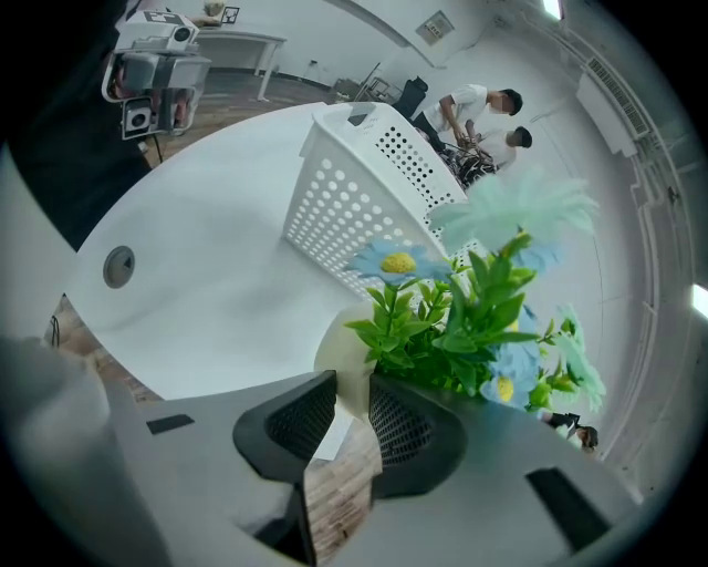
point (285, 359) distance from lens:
258 millimeters
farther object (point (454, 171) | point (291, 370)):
point (454, 171)
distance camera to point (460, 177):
1175 millimeters
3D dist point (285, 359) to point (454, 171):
1733 millimeters
